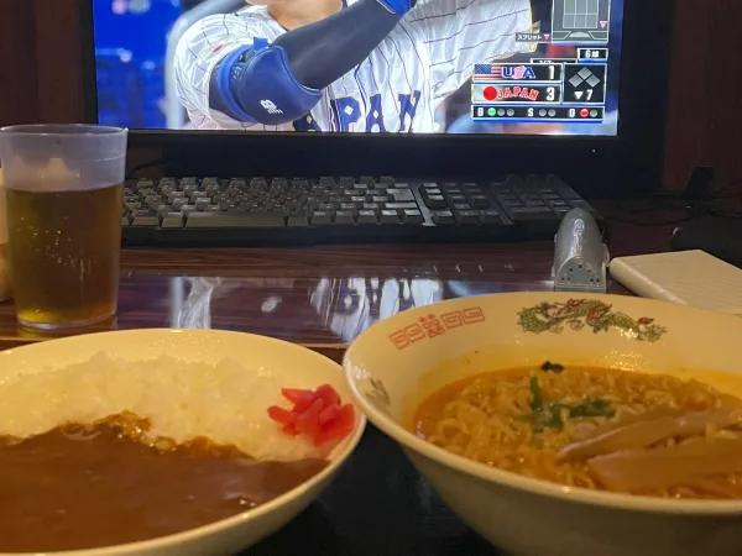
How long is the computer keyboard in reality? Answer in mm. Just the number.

379

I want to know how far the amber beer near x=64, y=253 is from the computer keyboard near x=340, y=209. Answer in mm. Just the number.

256

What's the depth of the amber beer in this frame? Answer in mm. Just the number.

811

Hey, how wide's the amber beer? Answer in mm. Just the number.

72

